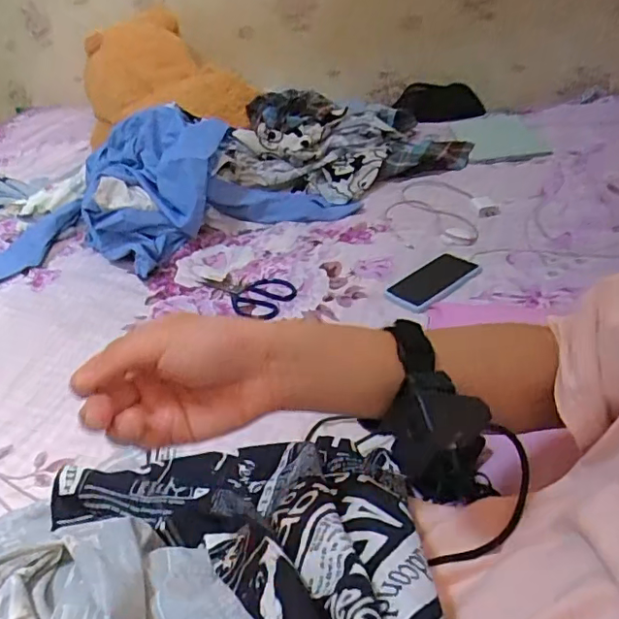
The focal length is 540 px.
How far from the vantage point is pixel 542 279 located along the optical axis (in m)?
0.886

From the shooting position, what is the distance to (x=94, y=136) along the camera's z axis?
154.6cm

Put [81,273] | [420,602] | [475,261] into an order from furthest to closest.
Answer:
[81,273] → [475,261] → [420,602]

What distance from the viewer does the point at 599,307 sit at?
1.238 ft

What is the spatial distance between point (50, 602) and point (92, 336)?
1.828ft

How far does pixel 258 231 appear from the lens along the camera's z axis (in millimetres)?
1112

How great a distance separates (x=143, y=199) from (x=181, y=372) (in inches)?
32.28

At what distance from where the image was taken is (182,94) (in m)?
1.345

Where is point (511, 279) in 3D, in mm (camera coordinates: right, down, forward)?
(327, -48, 894)

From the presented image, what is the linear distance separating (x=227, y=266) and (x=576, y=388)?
0.743m

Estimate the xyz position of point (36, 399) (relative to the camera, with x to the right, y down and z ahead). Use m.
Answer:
(-0.400, 0.131, 0.779)

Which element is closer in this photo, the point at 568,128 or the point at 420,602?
the point at 420,602

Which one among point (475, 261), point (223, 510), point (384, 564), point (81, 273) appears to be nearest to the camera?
point (384, 564)

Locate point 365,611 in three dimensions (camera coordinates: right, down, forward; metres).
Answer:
(0.024, 0.132, 0.240)

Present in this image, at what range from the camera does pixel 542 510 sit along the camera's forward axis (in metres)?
0.380

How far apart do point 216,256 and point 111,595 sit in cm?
76.5

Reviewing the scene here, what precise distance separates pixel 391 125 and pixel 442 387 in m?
1.161

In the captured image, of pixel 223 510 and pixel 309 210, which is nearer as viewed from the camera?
pixel 223 510

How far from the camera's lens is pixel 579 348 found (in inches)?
14.88

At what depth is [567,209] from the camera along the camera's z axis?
3.429 feet

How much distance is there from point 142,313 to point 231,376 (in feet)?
2.147

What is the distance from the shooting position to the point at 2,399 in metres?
0.789

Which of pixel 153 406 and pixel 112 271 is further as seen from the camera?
pixel 112 271
